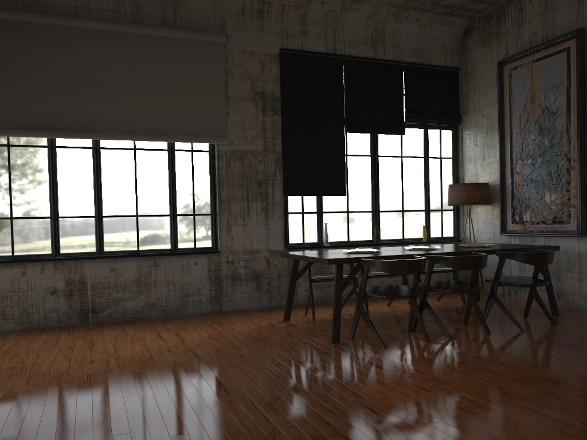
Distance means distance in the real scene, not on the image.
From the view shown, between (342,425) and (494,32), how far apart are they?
825 cm

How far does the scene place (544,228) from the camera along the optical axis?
27.2 ft

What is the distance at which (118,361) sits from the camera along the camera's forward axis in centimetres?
540

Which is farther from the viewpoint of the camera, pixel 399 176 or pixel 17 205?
pixel 399 176

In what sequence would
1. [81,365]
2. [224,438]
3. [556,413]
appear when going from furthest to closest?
[81,365] → [556,413] → [224,438]

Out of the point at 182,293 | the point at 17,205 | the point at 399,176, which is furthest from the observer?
the point at 399,176

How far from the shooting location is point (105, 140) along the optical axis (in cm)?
772

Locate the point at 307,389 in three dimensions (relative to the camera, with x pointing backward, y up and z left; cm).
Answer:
(-434, -131, -12)

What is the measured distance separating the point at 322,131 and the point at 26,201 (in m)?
4.87

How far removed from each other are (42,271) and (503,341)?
6.27 meters

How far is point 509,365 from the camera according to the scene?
4915 millimetres

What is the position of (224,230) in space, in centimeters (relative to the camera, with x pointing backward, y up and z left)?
(-834, 9, 113)

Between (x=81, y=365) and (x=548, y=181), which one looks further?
(x=548, y=181)

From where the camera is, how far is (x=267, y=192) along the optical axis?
8.60 m

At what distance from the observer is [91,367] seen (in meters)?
5.21

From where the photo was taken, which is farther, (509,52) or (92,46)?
(509,52)

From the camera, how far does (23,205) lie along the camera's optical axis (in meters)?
7.33

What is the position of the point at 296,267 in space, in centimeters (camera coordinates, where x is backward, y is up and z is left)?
(-737, -46, -5)

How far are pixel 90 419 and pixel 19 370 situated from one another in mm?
1849

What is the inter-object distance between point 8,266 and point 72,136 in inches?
80.8

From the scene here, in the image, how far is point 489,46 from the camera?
369 inches

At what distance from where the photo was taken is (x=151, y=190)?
26.2 ft

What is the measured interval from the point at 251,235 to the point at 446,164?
432cm
